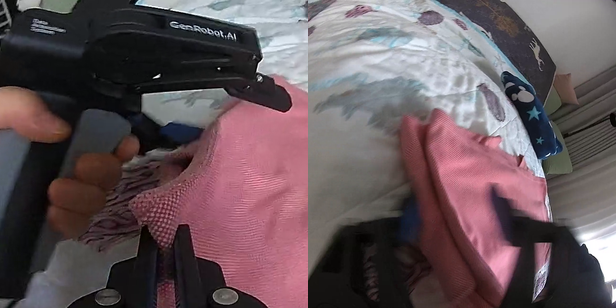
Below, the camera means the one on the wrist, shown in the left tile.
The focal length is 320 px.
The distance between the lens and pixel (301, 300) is 132 mm.
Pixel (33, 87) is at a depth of 145 mm.
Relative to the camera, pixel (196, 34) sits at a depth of 139 mm.
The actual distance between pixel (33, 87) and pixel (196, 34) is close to 80 mm.
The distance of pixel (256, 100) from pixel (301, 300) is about 118 mm.
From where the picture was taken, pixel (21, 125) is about 134 mm away.
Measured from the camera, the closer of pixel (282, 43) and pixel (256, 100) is pixel (256, 100).
